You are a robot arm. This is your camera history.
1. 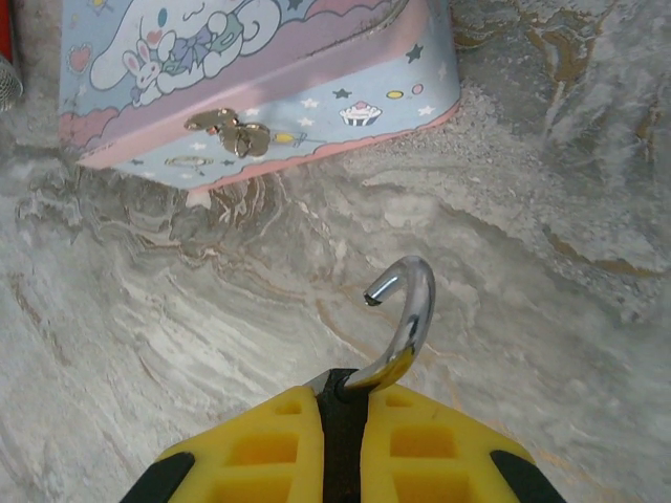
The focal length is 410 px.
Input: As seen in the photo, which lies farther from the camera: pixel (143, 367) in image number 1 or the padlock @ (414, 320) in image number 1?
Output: Pixel (143, 367) in image number 1.
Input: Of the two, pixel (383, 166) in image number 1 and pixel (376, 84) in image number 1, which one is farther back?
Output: Pixel (383, 166) in image number 1.
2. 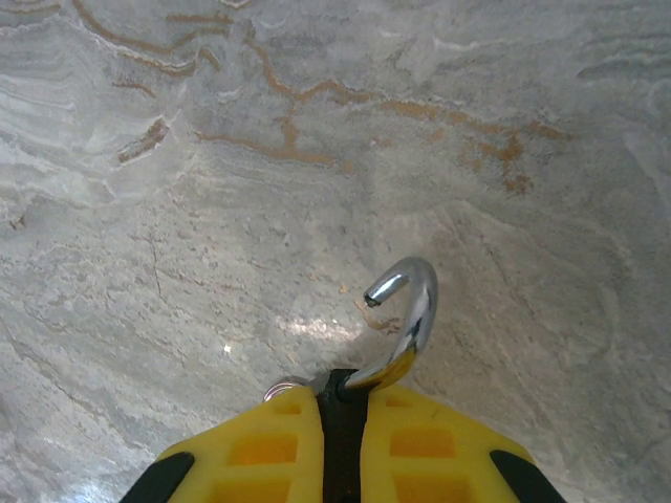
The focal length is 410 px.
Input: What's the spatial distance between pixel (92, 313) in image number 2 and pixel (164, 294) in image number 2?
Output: 4.1 centimetres.
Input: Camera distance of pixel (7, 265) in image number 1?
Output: 35.0 centimetres.
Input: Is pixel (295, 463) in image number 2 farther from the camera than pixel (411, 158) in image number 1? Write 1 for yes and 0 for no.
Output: 0
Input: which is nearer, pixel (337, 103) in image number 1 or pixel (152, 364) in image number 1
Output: Pixel (337, 103) in image number 1.
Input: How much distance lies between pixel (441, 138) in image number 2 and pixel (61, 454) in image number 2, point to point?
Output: 21.2 centimetres.
